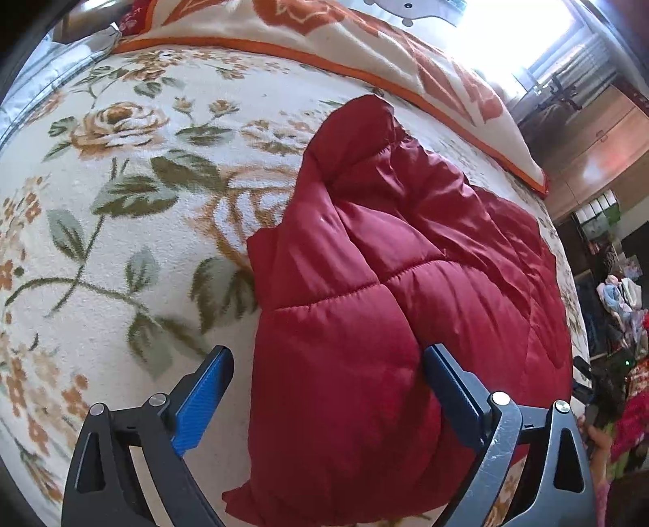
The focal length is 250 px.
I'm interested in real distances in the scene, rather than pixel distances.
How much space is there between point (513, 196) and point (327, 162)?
788 millimetres

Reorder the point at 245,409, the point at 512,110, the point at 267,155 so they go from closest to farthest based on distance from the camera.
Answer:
the point at 245,409 → the point at 267,155 → the point at 512,110

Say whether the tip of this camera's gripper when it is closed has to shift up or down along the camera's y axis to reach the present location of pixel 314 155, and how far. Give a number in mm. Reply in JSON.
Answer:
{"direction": "up", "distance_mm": 125}

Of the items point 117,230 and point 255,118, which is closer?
point 117,230

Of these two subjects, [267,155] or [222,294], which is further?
[267,155]

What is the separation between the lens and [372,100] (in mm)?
166

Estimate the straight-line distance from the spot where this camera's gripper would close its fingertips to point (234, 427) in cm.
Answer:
10.4

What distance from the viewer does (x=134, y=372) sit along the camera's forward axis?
130mm

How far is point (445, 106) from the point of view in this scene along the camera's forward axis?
600 millimetres

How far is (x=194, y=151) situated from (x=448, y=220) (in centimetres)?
26.4

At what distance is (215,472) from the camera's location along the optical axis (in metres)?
0.128

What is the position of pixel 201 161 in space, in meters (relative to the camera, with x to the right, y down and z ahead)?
(-0.132, -0.118, 0.224)

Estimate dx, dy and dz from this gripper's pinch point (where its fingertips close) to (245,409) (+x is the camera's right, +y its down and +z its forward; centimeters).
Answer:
(-5.9, 6.5, 2.9)

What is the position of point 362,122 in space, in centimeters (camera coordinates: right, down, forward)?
(2.8, -11.6, 16.9)

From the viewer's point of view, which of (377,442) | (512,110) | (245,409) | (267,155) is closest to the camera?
(377,442)

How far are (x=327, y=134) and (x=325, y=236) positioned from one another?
0.095 m

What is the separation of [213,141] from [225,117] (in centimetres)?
5.6

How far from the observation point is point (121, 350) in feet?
0.432

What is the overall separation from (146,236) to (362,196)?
7.08 inches

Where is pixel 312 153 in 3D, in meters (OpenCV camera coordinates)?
(-0.010, -0.093, 0.179)

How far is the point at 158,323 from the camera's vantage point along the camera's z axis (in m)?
0.154

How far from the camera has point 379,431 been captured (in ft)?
0.335

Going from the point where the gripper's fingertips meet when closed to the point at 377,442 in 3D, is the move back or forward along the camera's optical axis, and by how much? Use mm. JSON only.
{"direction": "back", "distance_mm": 30}

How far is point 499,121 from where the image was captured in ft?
2.230

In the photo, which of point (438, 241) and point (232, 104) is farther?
point (232, 104)

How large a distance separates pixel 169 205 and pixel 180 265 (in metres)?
0.062

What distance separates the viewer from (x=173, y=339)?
0.509ft
